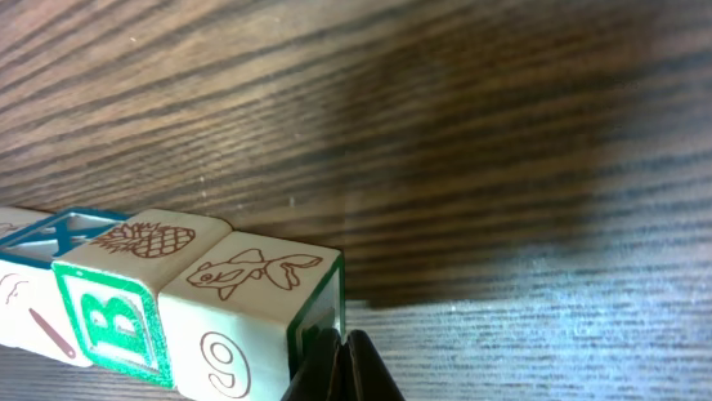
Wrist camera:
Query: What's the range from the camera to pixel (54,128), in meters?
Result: Roughly 0.117 m.
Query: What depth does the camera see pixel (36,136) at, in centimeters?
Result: Estimated at 12.0 cm.
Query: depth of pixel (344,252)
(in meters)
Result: Looks like 0.102 m.
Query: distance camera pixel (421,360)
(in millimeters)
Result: Depth: 108 mm.
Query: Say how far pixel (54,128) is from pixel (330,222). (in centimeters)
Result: About 8.7 cm apart.
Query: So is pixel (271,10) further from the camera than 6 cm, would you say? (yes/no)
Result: yes
